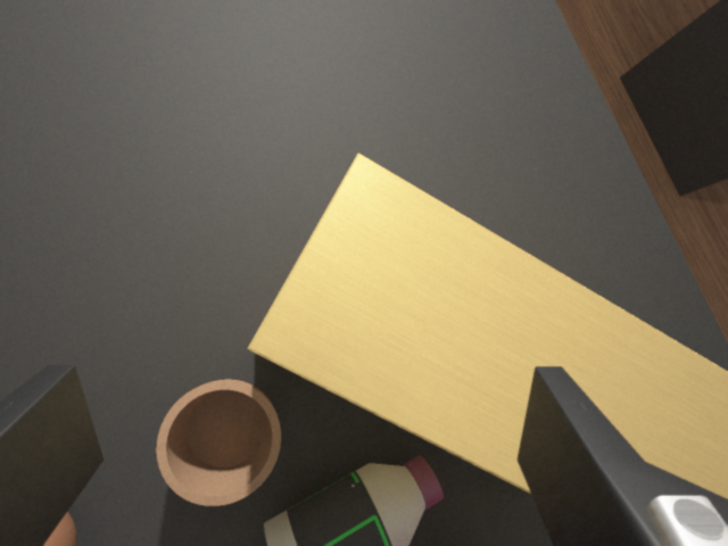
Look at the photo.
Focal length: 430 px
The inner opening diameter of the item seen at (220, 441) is 2.2 inches.
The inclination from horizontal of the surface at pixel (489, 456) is 0 deg.
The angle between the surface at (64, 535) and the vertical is 10 deg.
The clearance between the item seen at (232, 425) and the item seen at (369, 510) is 1.1 inches.
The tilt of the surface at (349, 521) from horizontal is 27 deg.
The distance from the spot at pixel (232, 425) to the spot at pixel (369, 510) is 4.1 inches.
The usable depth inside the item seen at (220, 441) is 1.9 inches.
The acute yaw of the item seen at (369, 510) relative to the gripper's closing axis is 25 deg.
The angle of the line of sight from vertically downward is 17 deg.
